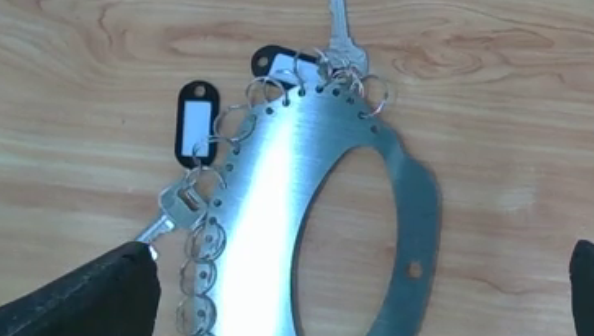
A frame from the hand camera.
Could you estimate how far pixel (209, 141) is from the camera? 0.379 meters
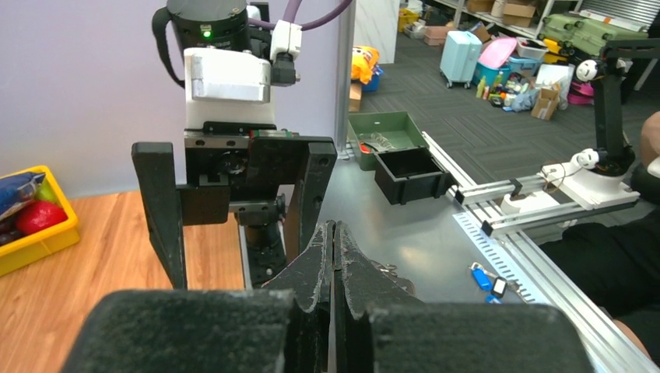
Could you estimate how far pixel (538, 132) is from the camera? 2.809 meters
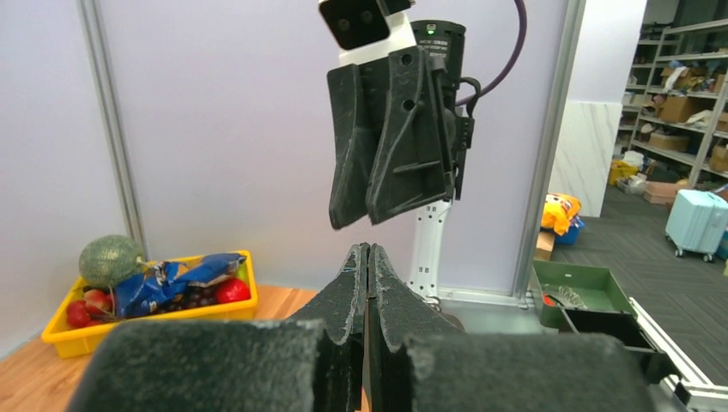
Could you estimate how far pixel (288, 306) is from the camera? 0.861 meters
